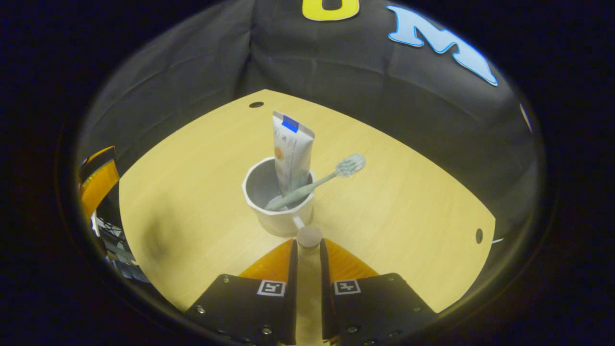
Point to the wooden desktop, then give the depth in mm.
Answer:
[192,158], 310 mm

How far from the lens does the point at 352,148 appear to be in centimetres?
34.2

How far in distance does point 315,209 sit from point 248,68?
0.753 m

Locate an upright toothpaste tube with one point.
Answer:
[291,149]

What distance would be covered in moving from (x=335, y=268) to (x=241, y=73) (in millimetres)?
862

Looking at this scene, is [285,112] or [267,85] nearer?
[285,112]

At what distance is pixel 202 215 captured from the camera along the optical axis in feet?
0.765

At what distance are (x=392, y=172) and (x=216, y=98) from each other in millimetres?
930

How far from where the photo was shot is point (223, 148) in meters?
0.331

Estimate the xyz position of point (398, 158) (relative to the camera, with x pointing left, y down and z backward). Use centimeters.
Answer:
(-22.1, -5.1, -33.3)

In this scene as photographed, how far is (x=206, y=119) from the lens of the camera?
1.347 ft

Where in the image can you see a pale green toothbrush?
(317, 181)

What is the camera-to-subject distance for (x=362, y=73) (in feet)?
1.215

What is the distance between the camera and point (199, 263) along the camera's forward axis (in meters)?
0.177

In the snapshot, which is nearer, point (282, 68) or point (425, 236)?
point (425, 236)

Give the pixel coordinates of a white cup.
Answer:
(276, 216)

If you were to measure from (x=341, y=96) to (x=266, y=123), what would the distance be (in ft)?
1.006

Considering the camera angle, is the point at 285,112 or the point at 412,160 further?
the point at 285,112

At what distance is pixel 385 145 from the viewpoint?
0.359 m

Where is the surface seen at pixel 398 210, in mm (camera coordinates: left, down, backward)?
(-172, 72, -254)

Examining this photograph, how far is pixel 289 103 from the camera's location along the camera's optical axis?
0.461 m
